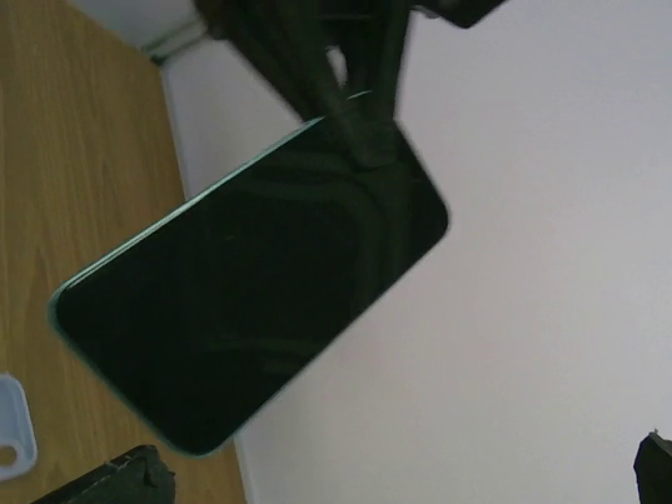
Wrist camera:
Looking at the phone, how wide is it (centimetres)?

6.8 cm

